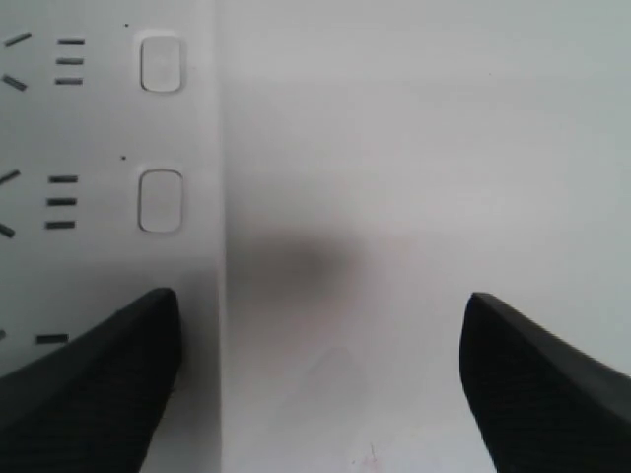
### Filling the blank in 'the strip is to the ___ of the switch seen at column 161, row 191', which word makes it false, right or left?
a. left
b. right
b

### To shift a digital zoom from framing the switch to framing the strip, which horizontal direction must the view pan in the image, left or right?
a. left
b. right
a

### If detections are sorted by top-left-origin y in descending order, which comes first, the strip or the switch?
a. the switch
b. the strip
a

